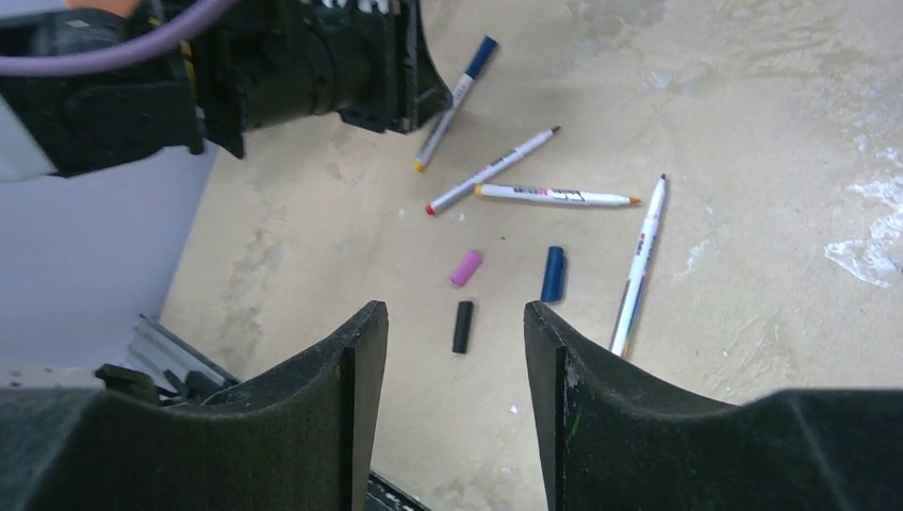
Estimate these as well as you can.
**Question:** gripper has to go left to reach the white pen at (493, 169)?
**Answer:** No.

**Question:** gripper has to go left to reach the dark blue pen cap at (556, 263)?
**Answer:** No.

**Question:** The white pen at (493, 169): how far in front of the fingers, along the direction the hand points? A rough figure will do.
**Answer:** 22 cm.

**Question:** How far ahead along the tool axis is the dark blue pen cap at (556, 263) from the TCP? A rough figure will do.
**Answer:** 12 cm.

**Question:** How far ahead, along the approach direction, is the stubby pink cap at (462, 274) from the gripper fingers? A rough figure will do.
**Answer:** 15 cm.

